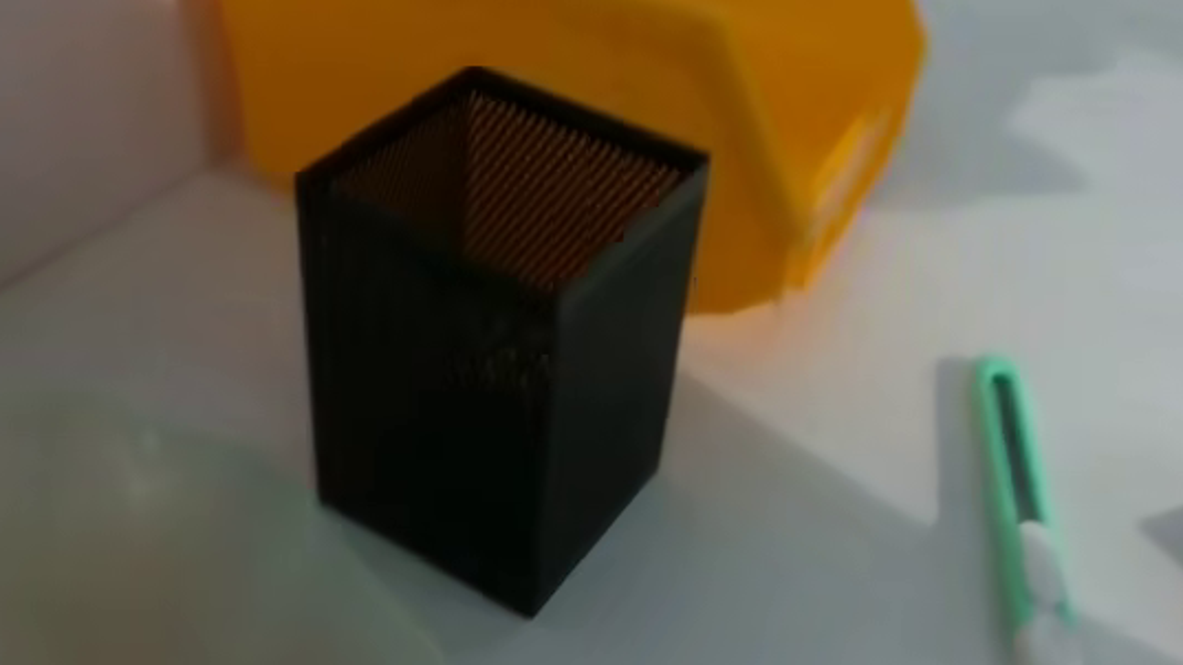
Q: 0.046 m of clearance, enough for the pen holder at (494, 338)? Write 1 for yes and 0 for no.
A: 0
Q: Find which of the pen holder at (494, 338) and the trash can at (576, 5) lies farther from the camera. Answer in a sentence.
A: When the pen holder at (494, 338) and the trash can at (576, 5) are compared by camera distance, the farther is the trash can.
